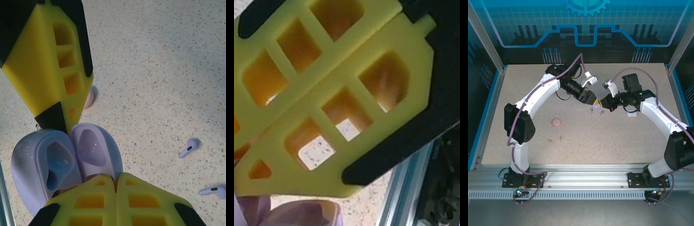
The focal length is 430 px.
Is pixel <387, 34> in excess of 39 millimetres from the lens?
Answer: yep
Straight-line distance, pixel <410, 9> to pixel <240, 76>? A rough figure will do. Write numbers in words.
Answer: forty-two millimetres
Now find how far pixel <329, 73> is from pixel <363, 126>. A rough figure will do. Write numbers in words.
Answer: fifteen millimetres
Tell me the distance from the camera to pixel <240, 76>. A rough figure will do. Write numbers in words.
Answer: one hundred two millimetres
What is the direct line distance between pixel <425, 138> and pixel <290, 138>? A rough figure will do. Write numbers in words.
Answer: thirty-two millimetres
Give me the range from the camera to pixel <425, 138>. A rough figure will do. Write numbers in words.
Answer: ninety millimetres
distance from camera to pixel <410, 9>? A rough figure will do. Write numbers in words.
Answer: ninety millimetres
